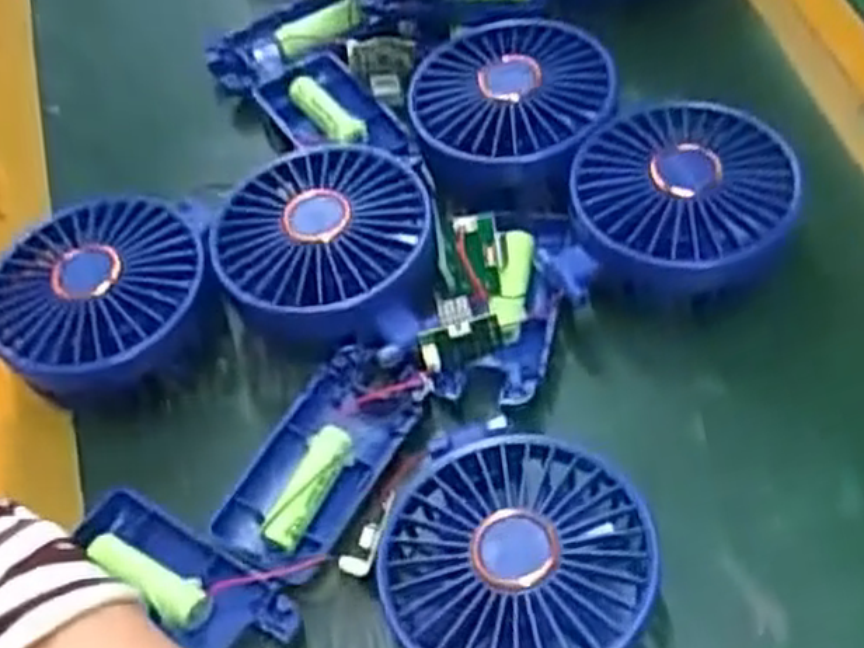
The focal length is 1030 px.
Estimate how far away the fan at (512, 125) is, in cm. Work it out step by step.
Edges: (406, 104), (617, 104)
Real span ≈ 8.8 cm
Span in pixels = 617 − 406 = 211 px
Distance from the camera = focal length × real span ÷ span in pixels = 1030 × 8.8 ÷ 211 = 43.0 cm
